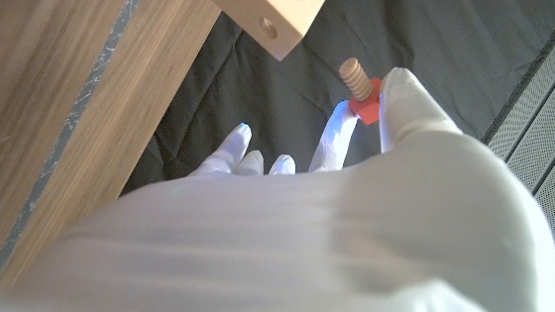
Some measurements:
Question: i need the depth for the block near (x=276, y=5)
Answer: Around 0.092 m

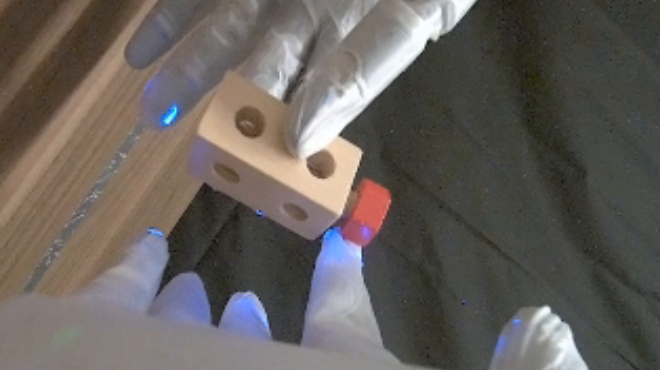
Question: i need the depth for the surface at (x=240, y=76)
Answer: Around 0.214 m

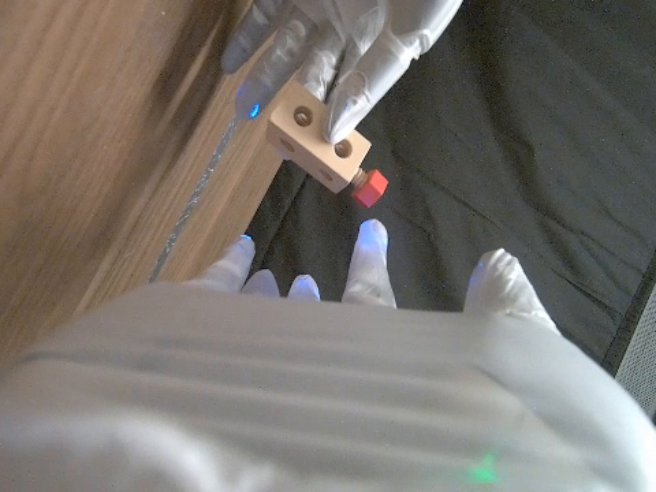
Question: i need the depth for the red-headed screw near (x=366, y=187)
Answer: Around 0.192 m

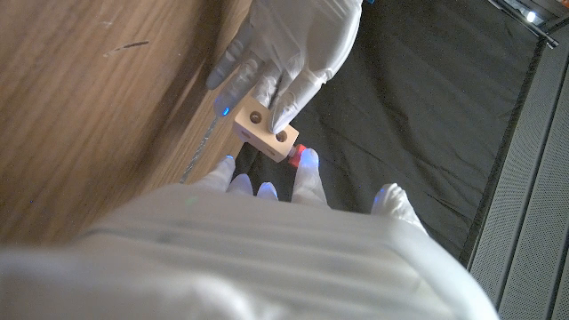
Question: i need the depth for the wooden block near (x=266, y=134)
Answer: Around 0.195 m

